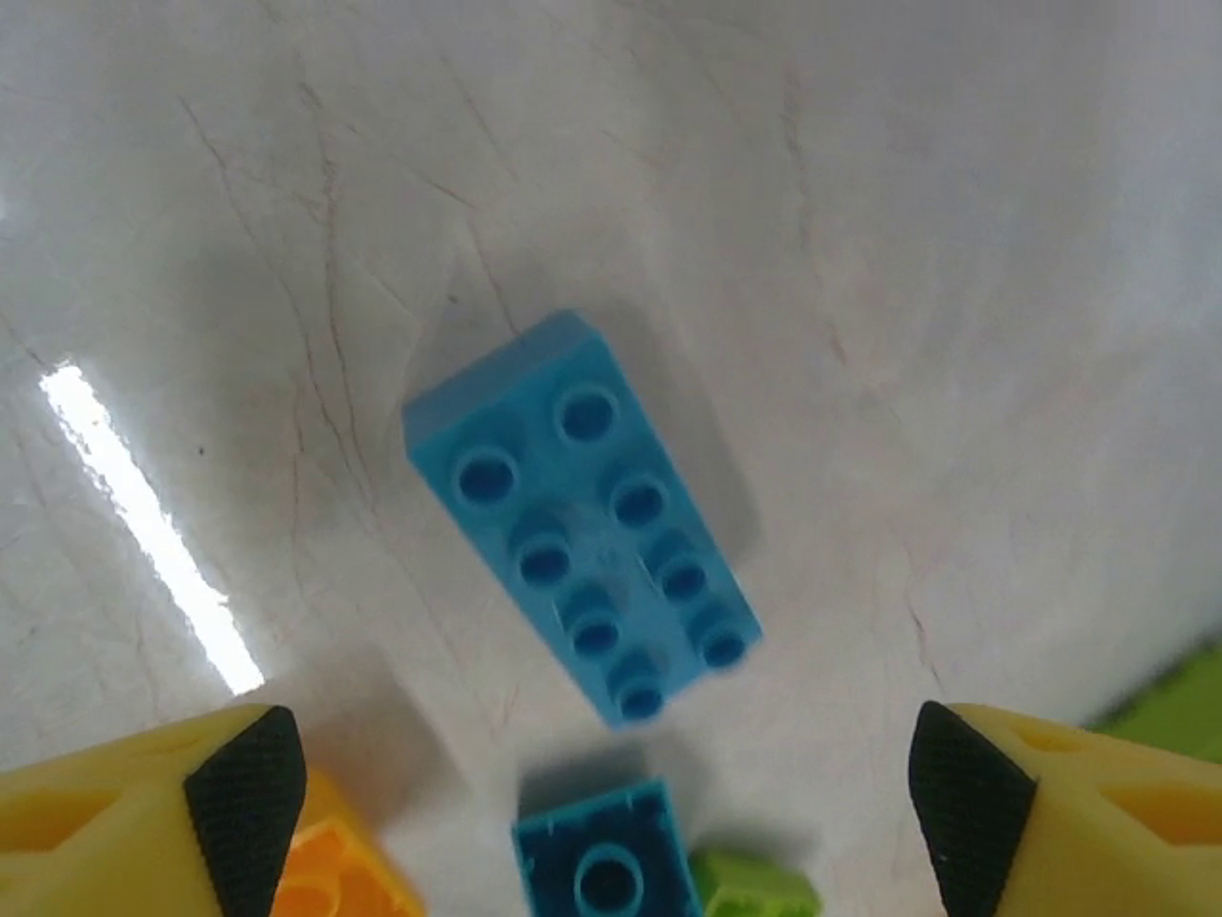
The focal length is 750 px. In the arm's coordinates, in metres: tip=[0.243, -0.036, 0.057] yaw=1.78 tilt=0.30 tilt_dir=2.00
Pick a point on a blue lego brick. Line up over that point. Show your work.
Blue lego brick: pixel (537, 447)
Where the gripper would land: (555, 628)
Gap right in the image ≈ -0.001 m
Gap up in the image ≈ 0.030 m
Image right, in the arm's axes = (cos(yaw), sin(yaw)) = (cos(1.78), sin(1.78)) = (-0.208, 0.978)
Image up, in the arm's axes = (-sin(yaw), cos(yaw)) = (-0.978, -0.208)
Move = gap right * image right + gap up * image up = -0.001 * (-0.208, 0.978) + 0.030 * (-0.978, -0.208) = (-0.029, -0.007) m
Goal = tip + move = (0.243, -0.036) + (-0.029, -0.007) = (0.214, -0.043) m
Distance to move = sqrt((-0.029)^2 + (-0.007)^2) = 0.030 m
Lined up already (within 0.02 m)? 0.030 >= 0.02, so no
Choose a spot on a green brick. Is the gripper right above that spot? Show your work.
Green brick: pixel (739, 887)
Where the gripper would land: (555, 628)
Gap right in the image ≈ 0.042 m
Gap up in the image ≈ -0.082 m
Image right, in the arm's axes = (cos(yaw), sin(yaw)) = (cos(1.78), sin(1.78)) = (-0.208, 0.978)
Image up, in the arm's axes = (-sin(yaw), cos(yaw)) = (-0.978, -0.208)
Move = gap right * image right + gap up * image up = 0.042 * (-0.208, 0.978) + (-0.082) * (-0.978, -0.208) = (0.071, 0.058) m
Goal = tip + move = (0.243, -0.036) + (0.071, 0.058) = (0.314, 0.022) m
Distance to move = sqrt(0.071^2 + 0.058^2) = 0.092 m
Lined up (within 0.02 m)? 0.092 >= 0.02, so no
